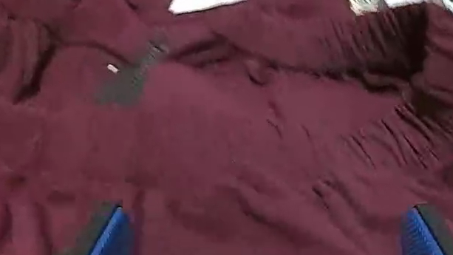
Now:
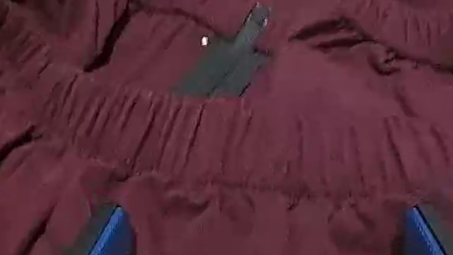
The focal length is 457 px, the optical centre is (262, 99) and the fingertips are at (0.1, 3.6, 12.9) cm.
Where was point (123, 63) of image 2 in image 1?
[50, 92]
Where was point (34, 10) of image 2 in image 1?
out of view
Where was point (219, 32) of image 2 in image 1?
[125, 59]
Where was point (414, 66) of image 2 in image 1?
[288, 73]
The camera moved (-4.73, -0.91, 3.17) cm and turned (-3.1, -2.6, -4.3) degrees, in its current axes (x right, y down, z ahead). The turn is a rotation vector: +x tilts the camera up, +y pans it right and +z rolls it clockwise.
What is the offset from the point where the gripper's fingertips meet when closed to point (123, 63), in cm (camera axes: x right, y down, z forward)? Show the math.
In image 1: (50, 92)
Lens distortion: too large to triangulate
Depth ≈ 24.3 cm
Right of the camera ≈ -7.6 cm
Down from the camera ≈ -1.9 cm
From the fingertips = (right, down, depth) - fingertips = (-7.6, -1.9, 24.3) - (0.1, 3.6, 12.9) = (-7.7, -5.5, 11.4) cm
Would the fingertips close on that exact spot? no
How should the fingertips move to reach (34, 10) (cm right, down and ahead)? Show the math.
In image 1: out of view, so can't triangulate
Depth ≈ 23.7 cm
Right of the camera ≈ -13.2 cm
Down from the camera ≈ -5.1 cm
From the fingertips = (right, down, depth) - fingertips = (-13.2, -5.1, 23.7) - (0.1, 3.6, 12.9) = (-13.3, -8.7, 10.8) cm
Would the fingertips close on that exact spot? no
